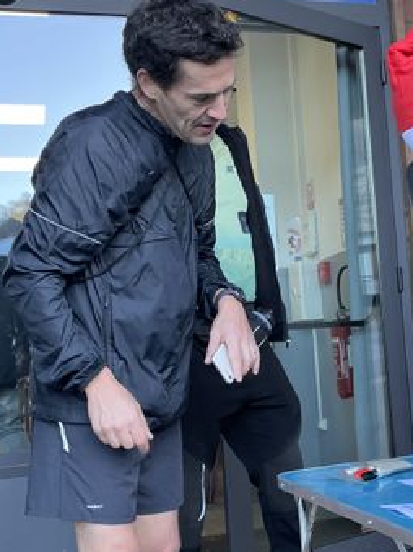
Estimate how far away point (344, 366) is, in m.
4.266
